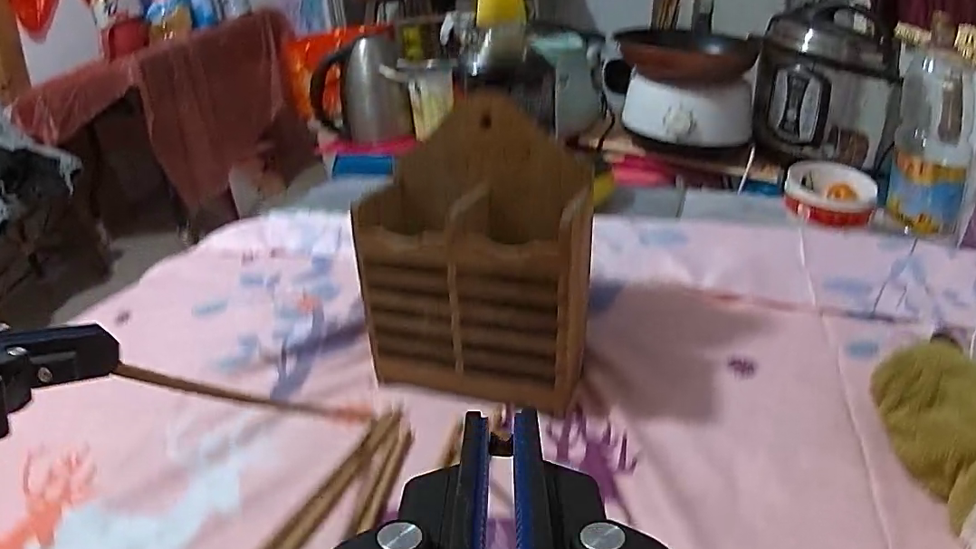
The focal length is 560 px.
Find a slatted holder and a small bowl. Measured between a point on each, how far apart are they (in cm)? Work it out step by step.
Slatted holder: pixel (473, 252), depth ≈ 32.7 cm
Small bowl: pixel (841, 207), depth ≈ 53.0 cm
Gap across the image ≈ 39.5 cm
Depth gap = 53.0 − 32.7 = 20.3 cm
Straight-line distance = √(gap across the image² + depth gap²) = √(39.5² + 20.3²) = 44.4 cm
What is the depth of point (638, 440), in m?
0.32
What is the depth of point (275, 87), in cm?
197.3
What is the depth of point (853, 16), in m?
0.73
